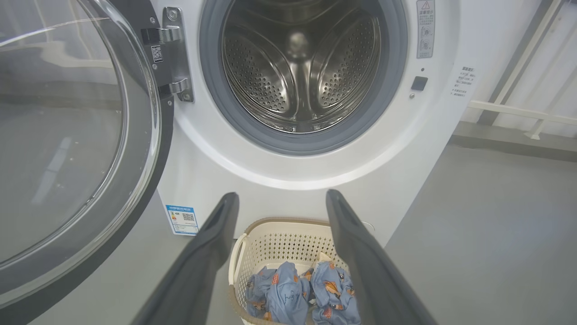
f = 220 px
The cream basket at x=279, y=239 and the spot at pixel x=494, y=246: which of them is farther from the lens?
spot at pixel x=494, y=246

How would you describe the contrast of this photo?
Low and slightly hazy

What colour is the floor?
The floor is grey.

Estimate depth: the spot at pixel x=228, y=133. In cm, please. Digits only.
42.0

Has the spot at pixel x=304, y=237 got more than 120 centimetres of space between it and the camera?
nope

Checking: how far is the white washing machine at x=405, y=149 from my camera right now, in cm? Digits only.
41.7

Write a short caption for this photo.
Gripper above a laundry basket by an open washer

